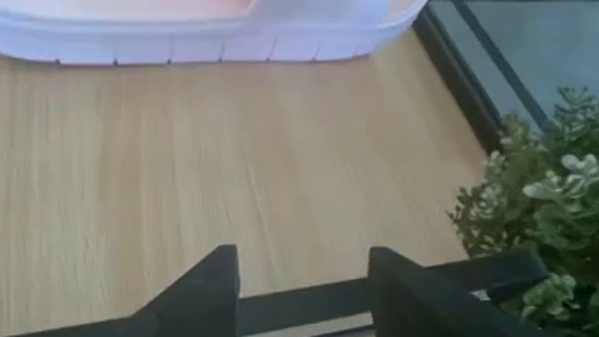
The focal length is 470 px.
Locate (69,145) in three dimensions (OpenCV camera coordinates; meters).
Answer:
(-0.096, -0.010, 0.190)

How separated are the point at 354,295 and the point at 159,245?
0.07 meters

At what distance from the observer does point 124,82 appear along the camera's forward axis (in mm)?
216

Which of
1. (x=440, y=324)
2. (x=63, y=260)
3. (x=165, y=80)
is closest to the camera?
(x=440, y=324)

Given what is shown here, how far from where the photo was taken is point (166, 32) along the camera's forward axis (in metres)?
0.21

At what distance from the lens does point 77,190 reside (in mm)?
179

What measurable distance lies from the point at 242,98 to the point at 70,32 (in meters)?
0.08

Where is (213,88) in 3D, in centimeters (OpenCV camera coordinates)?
(-4.2, -3.9, 22.9)

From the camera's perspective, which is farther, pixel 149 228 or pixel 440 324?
pixel 149 228

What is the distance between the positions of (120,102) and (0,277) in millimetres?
92

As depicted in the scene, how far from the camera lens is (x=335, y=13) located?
237 mm

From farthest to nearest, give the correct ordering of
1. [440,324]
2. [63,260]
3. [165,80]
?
[165,80] → [63,260] → [440,324]

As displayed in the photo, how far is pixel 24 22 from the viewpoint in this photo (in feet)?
0.63

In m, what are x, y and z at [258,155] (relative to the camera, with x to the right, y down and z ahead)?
(-0.019, -0.006, 0.214)

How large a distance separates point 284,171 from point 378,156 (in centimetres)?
4.8

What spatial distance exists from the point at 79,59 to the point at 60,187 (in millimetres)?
67

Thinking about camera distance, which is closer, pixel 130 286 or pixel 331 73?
pixel 130 286

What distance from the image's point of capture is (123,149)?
0.643ft

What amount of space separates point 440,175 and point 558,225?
0.05m

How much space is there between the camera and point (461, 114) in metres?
0.49

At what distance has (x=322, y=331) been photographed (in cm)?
16.0

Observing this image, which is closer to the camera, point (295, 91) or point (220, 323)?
point (220, 323)

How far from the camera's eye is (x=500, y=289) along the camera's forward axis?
0.17m
